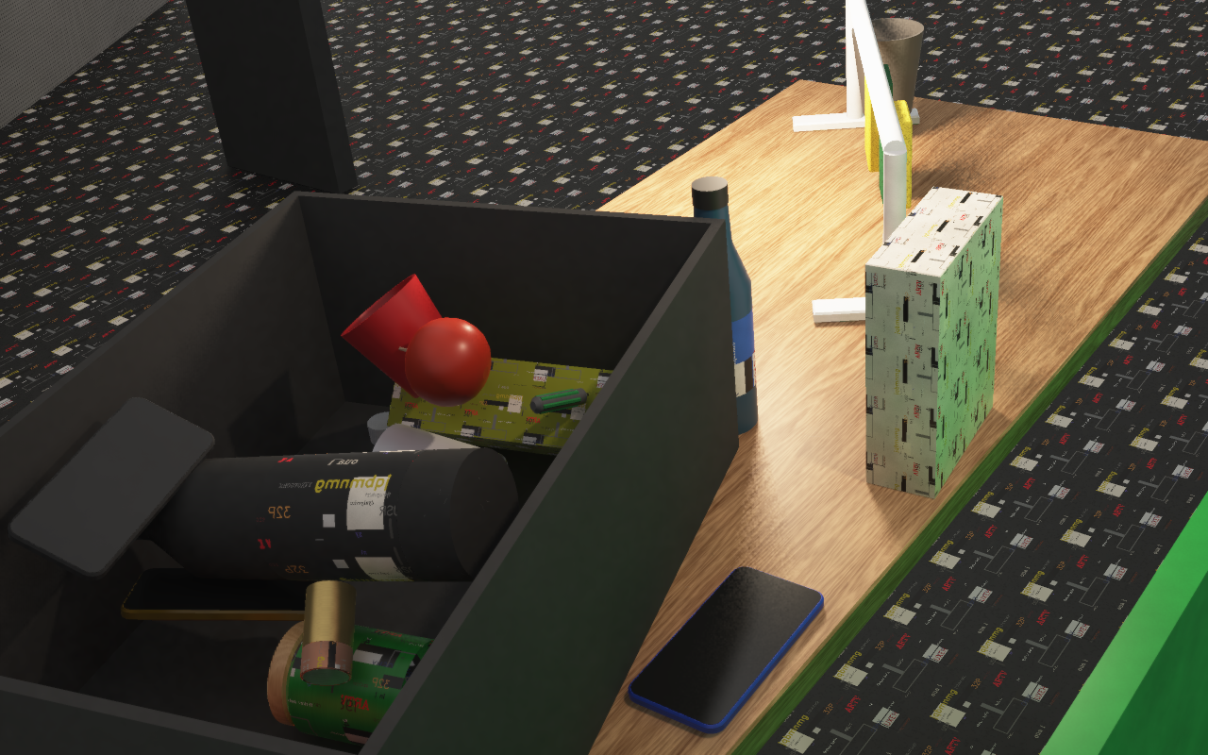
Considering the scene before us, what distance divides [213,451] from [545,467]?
0.919 feet

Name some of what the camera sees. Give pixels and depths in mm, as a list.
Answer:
- screwdriver [558,400]: 1118 mm
- box [931,339]: 1082 mm

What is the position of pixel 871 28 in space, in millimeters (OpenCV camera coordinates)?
(302, -394, 1609)

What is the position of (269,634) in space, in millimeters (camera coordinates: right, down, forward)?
(-256, 197, 1092)

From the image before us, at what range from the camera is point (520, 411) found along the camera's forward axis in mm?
1162

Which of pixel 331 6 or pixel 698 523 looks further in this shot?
pixel 331 6

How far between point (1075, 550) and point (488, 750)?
174.5 centimetres

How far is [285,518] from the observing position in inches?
37.54

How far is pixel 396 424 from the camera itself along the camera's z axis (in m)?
1.169

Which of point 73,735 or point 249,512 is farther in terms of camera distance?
point 249,512

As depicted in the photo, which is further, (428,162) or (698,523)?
(428,162)

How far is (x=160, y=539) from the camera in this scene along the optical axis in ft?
3.344

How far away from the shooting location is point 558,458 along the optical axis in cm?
87.1

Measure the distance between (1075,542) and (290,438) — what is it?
1512 mm

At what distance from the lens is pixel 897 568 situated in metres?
1.105

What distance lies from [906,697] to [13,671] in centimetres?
141.3

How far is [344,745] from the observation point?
3.227ft

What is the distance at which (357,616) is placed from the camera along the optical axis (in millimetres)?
1099
